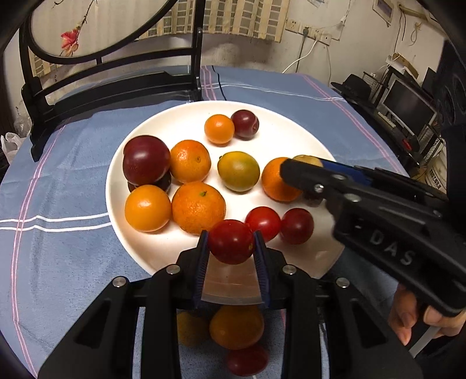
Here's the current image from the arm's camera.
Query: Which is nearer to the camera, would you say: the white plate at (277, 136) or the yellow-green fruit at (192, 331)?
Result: yellow-green fruit
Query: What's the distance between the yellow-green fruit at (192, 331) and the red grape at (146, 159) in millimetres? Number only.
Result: 126
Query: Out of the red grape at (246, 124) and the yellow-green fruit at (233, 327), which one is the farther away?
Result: red grape
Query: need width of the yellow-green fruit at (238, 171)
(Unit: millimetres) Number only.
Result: 37
